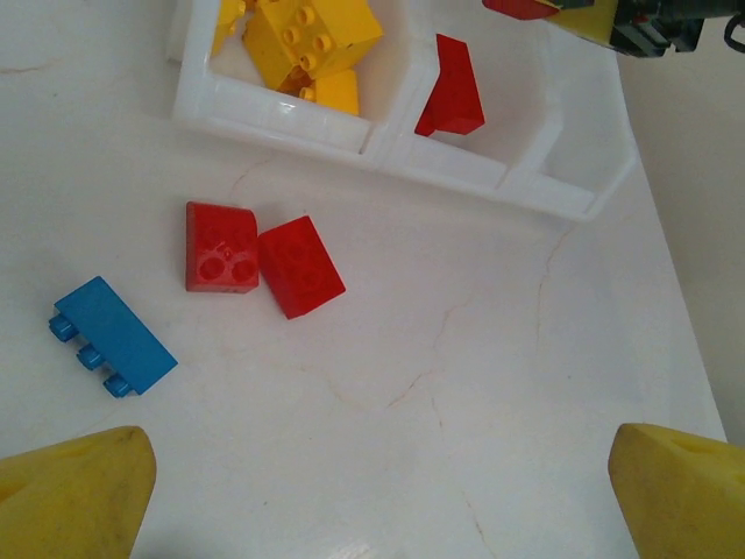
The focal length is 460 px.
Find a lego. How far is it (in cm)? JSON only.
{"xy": [94, 315], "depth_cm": 17.8}
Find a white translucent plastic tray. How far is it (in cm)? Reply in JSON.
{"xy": [539, 99], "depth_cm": 32.2}
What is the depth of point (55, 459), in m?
0.076
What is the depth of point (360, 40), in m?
0.247
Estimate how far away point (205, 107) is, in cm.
21.8
